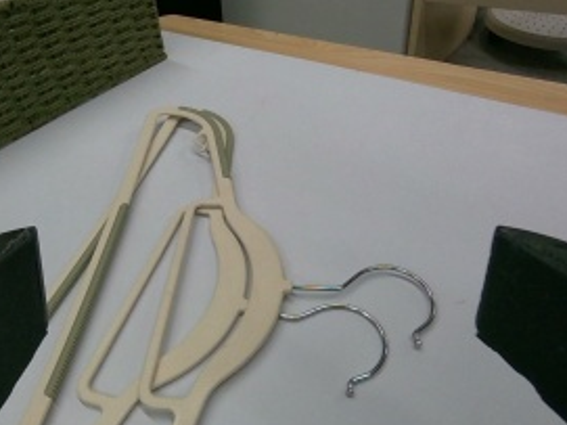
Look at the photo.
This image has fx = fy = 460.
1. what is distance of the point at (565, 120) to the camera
38.5 cm.
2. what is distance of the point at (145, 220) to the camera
32.3 cm.
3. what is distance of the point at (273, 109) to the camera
42.9 cm.
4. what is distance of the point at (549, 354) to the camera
8.4 cm.
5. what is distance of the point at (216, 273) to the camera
28.4 cm.
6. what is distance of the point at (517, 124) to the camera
38.7 cm.
